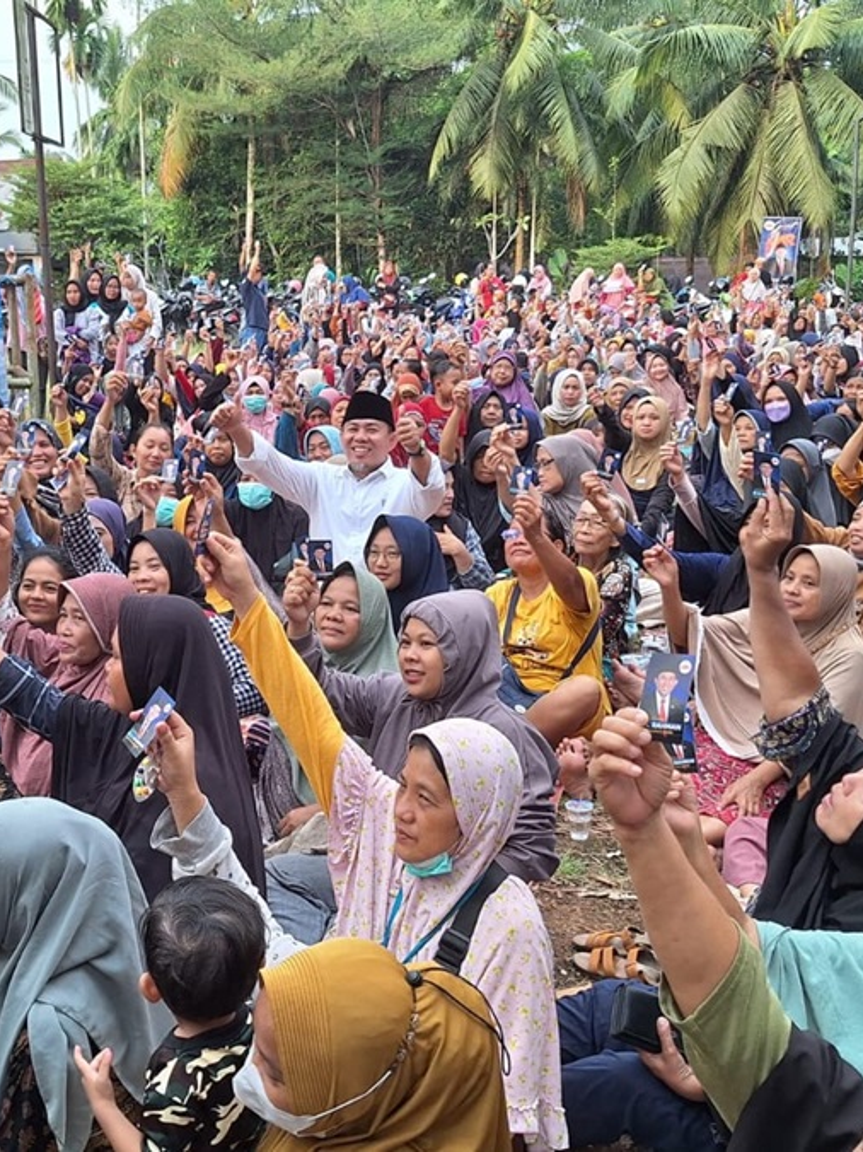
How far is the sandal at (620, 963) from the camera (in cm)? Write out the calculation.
Edges: (570, 959), (659, 968)
Physical size ~ 23.3 cm
Size in the image = sqrt((659 - 570)**2 + (968 - 959)**2) = 89 px
Focal length ~ 1570 px
Depth = focal length * physical size / size in the image = 1570 * 23.3 / 89 = 411.0 cm
